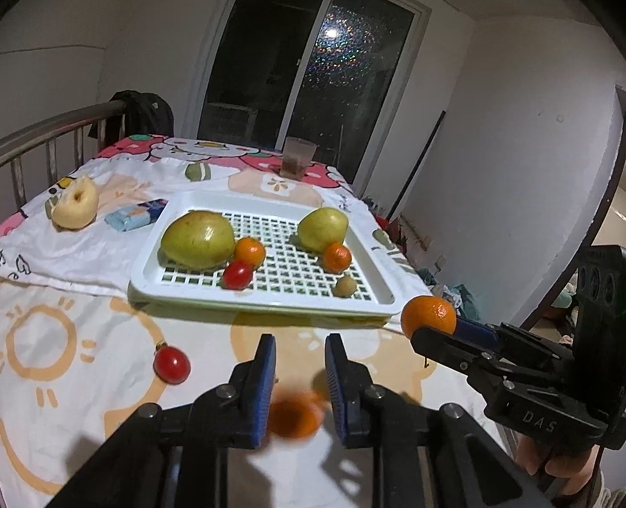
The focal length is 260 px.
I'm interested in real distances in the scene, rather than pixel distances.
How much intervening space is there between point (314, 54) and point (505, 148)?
5.065 ft

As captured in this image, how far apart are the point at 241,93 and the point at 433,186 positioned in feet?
5.684

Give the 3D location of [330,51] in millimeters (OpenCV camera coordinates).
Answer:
(161, -1629, 1614)

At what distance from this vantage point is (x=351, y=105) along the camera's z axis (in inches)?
75.07

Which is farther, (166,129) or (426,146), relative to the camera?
(426,146)

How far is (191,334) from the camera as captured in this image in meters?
0.224

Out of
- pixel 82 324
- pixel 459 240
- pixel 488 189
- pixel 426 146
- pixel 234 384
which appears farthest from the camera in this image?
pixel 426 146

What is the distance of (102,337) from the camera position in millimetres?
175

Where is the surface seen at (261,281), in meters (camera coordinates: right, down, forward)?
(-0.061, 0.032, 0.303)

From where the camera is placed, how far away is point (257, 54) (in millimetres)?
1611

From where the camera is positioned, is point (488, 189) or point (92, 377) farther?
point (488, 189)

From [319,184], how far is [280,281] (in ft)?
1.602

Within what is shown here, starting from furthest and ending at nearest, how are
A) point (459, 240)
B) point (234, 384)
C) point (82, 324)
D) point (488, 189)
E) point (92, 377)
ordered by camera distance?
point (459, 240)
point (488, 189)
point (82, 324)
point (92, 377)
point (234, 384)

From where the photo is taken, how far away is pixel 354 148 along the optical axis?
6.974 feet

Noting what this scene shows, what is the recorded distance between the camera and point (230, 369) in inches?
8.20

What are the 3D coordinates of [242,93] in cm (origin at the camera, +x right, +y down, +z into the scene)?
(-55.3, -133.4, 179.5)

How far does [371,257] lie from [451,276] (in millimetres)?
1522

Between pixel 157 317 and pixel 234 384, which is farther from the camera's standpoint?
pixel 157 317

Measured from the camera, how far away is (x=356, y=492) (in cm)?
14.0

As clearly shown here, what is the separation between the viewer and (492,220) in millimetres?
1335

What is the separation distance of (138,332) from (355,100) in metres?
2.223

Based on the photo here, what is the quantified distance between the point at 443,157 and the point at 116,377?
2276mm

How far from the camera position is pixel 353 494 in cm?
13.8
